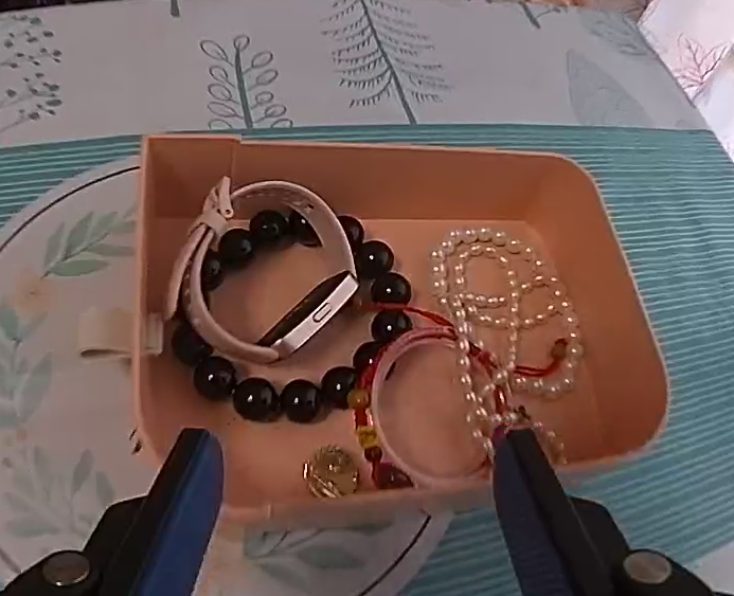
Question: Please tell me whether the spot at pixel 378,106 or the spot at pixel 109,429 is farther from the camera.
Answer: The spot at pixel 378,106, I'd say.

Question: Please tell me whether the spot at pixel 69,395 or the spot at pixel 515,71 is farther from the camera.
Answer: The spot at pixel 515,71, I'd say.

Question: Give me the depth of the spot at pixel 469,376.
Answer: Maybe 23.1 cm.

